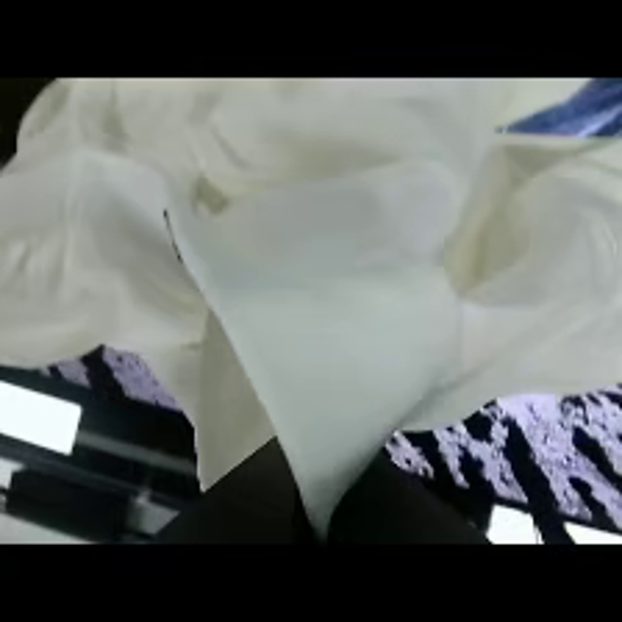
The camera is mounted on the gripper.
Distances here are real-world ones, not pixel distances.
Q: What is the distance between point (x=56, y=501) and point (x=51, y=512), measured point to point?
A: approx 0.4 inches
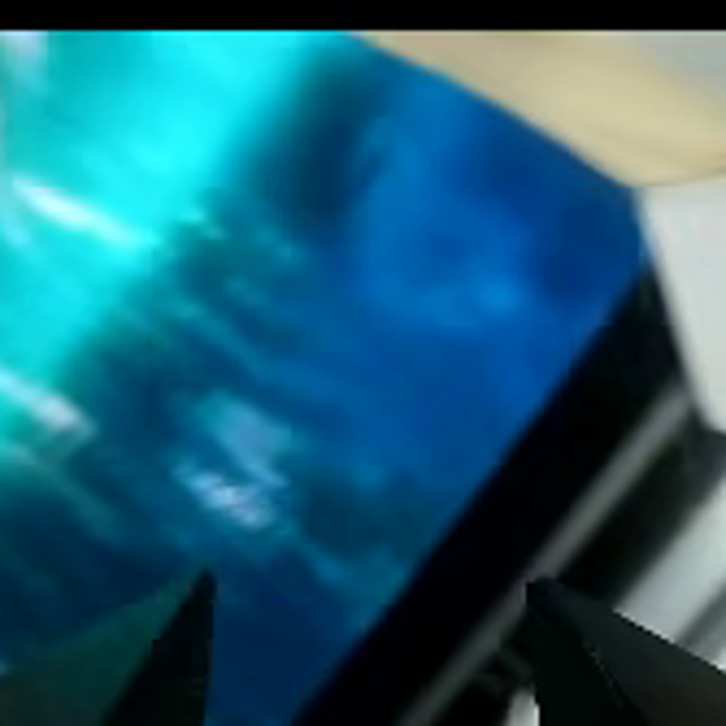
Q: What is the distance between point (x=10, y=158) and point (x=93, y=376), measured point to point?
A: approx 4.9 inches
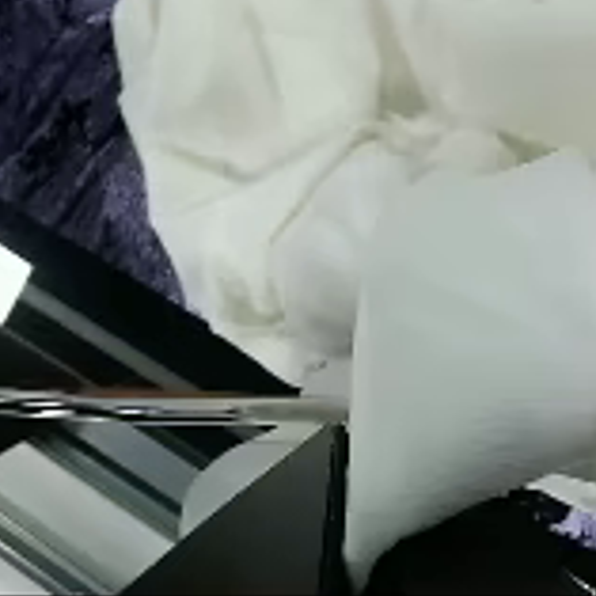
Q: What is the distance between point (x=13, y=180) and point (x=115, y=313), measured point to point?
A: approx 4.3 inches
